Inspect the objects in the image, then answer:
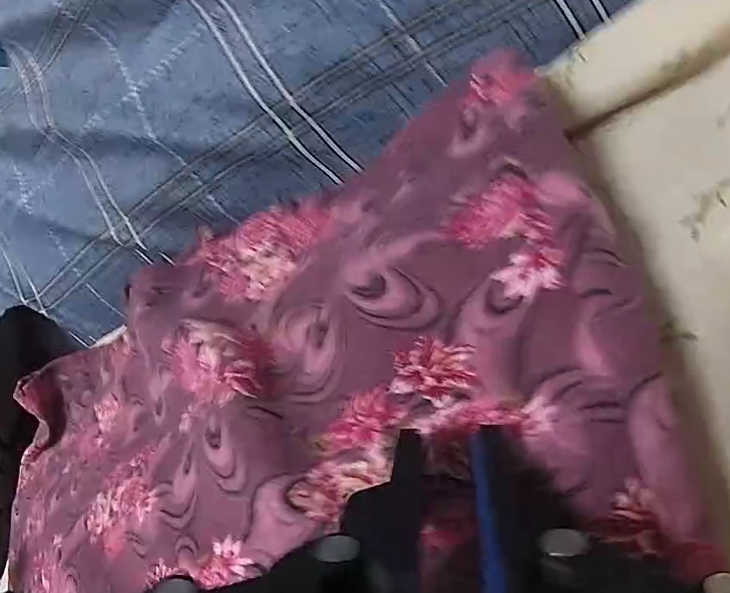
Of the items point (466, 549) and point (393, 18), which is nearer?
point (466, 549)

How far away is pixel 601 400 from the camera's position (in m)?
0.098

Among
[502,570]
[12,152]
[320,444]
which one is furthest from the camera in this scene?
[12,152]

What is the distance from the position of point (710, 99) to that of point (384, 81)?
146 millimetres

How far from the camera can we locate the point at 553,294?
11.9cm

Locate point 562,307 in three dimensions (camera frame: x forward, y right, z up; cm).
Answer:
(11.5, 4.5, -0.2)

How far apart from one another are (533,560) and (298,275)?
0.146 m

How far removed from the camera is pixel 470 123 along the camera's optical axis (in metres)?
0.178

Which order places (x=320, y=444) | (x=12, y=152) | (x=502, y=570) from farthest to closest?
(x=12, y=152) > (x=320, y=444) > (x=502, y=570)

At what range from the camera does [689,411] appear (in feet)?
0.327

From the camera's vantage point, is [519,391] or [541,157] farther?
[541,157]

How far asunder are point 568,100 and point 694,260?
0.345 feet

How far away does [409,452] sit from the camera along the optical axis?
11.0 centimetres

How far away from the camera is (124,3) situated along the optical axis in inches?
9.88

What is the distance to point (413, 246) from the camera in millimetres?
159

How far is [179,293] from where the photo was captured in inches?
9.77

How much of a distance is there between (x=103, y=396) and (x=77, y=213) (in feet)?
0.430

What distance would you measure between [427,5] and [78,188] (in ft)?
0.846

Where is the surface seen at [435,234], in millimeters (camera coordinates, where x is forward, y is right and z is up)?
(156, 21, 18)

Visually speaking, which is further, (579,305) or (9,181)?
(9,181)

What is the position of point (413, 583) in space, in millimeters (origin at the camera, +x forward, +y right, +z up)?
(73, 6, -44)

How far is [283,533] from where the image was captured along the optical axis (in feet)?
0.408

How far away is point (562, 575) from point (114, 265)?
0.357 m
